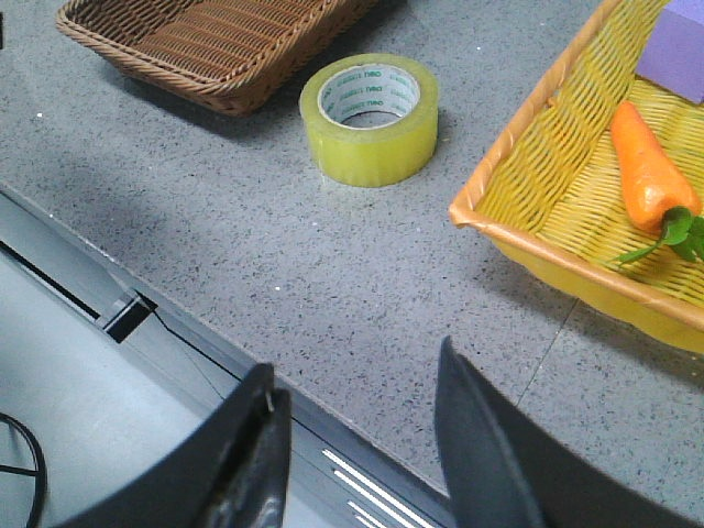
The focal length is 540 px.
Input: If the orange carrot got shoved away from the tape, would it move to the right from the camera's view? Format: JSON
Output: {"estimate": "yes"}
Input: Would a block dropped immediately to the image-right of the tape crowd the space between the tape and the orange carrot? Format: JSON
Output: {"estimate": "yes"}
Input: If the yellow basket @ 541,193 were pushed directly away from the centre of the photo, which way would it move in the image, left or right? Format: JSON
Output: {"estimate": "right"}
